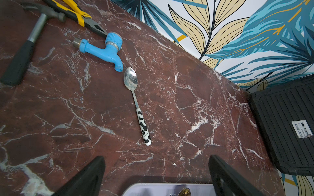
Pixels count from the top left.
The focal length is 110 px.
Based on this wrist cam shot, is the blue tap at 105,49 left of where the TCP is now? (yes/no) Yes.
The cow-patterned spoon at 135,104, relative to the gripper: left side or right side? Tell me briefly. My answer: left.
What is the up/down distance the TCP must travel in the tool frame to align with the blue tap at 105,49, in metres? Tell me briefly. Moving 0.067 m up aligns it.
